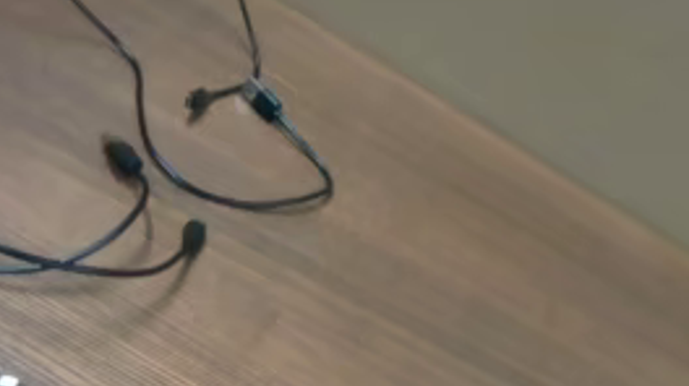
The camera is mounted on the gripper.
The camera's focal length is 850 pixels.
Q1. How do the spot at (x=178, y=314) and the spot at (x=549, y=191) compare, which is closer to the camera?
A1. The spot at (x=178, y=314).

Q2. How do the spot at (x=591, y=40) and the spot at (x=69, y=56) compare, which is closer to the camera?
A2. The spot at (x=69, y=56).

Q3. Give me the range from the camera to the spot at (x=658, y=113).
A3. 601 mm.

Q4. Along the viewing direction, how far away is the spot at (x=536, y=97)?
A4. 629 mm.

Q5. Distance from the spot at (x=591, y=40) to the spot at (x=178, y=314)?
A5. 355 mm.

